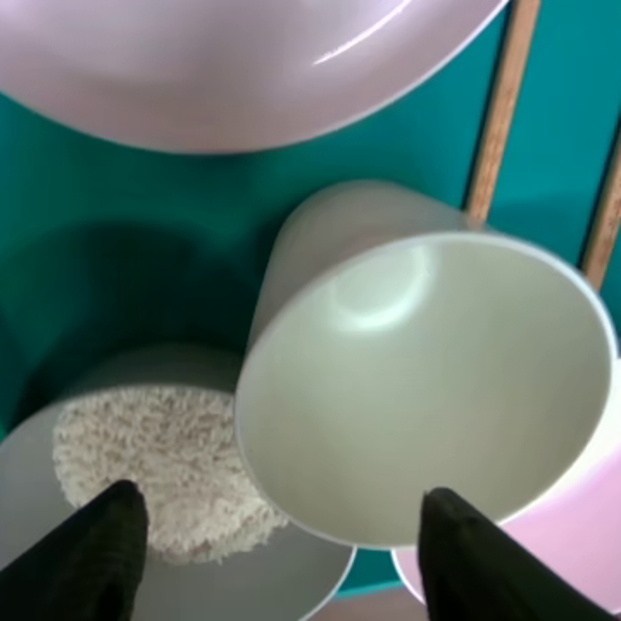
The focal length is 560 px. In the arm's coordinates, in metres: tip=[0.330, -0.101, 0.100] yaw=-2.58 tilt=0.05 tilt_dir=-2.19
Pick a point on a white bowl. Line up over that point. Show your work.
White bowl: at (185, 76)
Spot straight below the gripper: (275, 433)
Gap right in the picture ≈ -0.023 m
Gap up in the picture ≈ 0.064 m
Picture right, in the arm's axes = (cos(yaw), sin(yaw)) = (cos(-2.58), sin(-2.58)) = (-0.846, -0.533)
Picture up, in the arm's axes = (-sin(yaw), cos(yaw)) = (0.533, -0.846)
Move = gap right * picture right + gap up * picture up = -0.023 * (-0.846, -0.533) + 0.064 * (0.533, -0.846) = (0.054, -0.042) m
Target = tip + move = (0.330, -0.101) + (0.054, -0.042) = (0.384, -0.143) m
Distance to move = sqrt(0.054^2 + (-0.042)^2) = 0.068 m
Lined up before moving (within 0.02 m)? 0.068 >= 0.02, so no
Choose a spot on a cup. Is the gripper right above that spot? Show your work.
Cup: at (433, 338)
Spot straight below the gripper: (275, 433)
Gap right in the picture ≈ 0.051 m
Gap up in the picture ≈ -0.009 m, after correcting for the viewing angle (in raw pixels, the point is above the landing spot)
Picture right, in the arm's axes = (cos(yaw), sin(yaw)) = (cos(-2.58), sin(-2.58)) = (-0.846, -0.533)
Picture up, in the arm's axes = (-sin(yaw), cos(yaw)) = (0.533, -0.846)
Move = gap right * picture right + gap up * picture up = 0.051 * (-0.846, -0.533) + (-0.009) * (0.533, -0.846) = (-0.048, -0.020) m
Target = tip + move = (0.330, -0.101) + (-0.048, -0.020) = (0.282, -0.121) m
Distance to move = sqrt((-0.048)^2 + (-0.020)^2) = 0.052 m
Lined up (within 0.02 m)? 0.052 >= 0.02, so no
